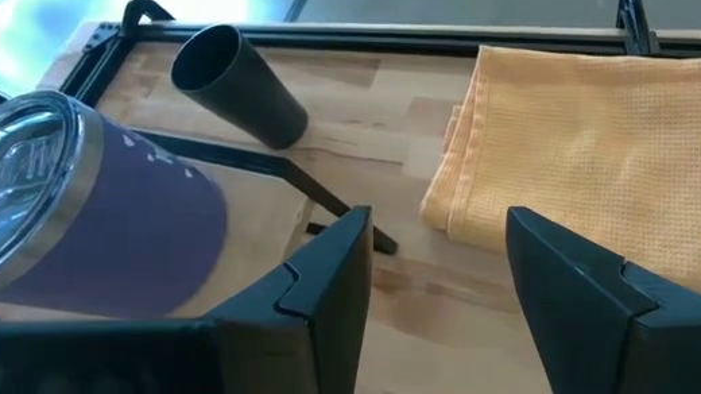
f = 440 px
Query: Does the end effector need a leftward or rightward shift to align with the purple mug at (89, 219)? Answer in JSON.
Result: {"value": "left"}
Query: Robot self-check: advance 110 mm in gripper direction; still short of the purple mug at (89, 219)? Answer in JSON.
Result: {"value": false}
